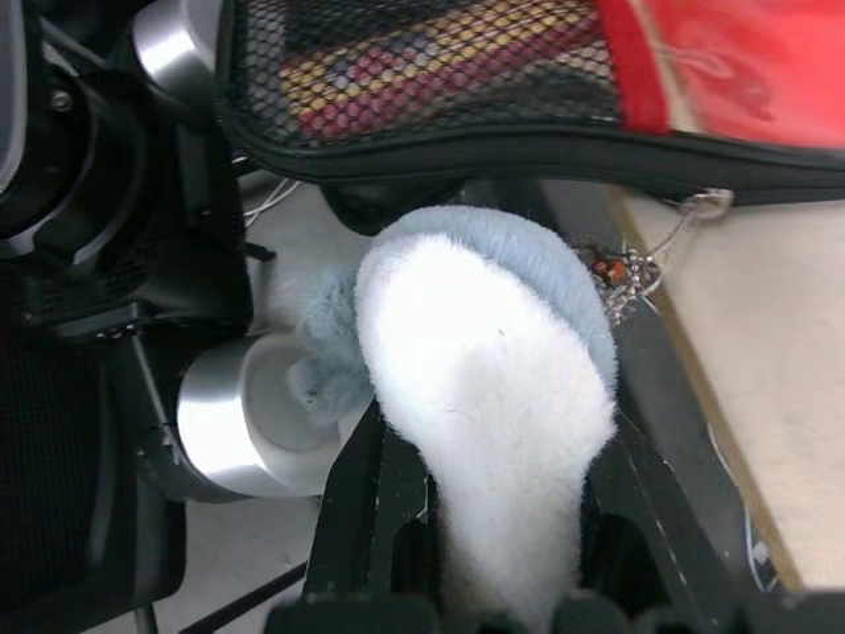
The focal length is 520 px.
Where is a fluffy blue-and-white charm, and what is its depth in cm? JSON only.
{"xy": [475, 396], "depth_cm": 6.4}
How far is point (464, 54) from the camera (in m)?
0.16
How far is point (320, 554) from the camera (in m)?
0.06
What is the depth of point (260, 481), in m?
0.23
